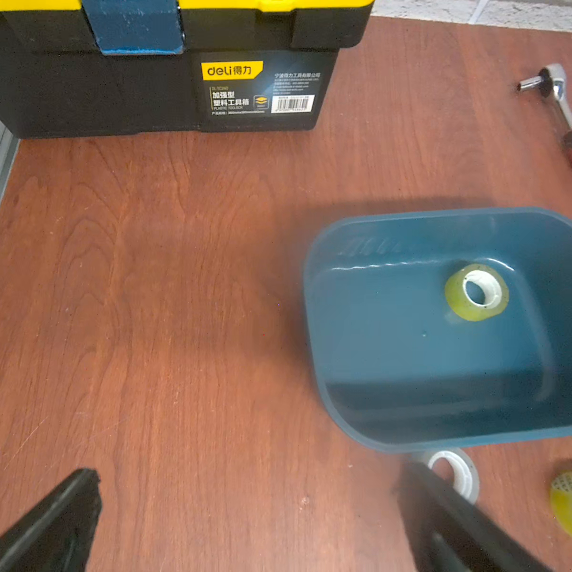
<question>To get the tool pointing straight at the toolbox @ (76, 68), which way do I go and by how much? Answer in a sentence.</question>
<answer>Move 152 mm left and 126 mm up.</answer>
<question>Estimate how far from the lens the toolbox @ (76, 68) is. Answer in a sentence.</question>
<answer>It's roughly 276 mm from the lens.</answer>
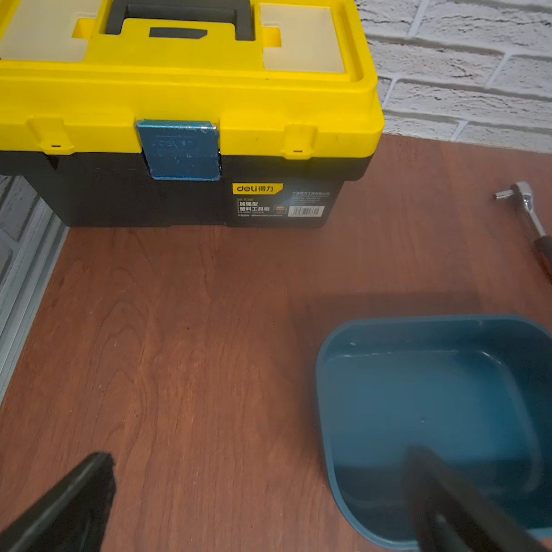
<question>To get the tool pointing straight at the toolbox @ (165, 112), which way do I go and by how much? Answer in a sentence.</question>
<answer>Move 80 mm left and 91 mm up.</answer>
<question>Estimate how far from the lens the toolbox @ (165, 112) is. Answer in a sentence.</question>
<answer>It's roughly 256 mm from the lens.</answer>
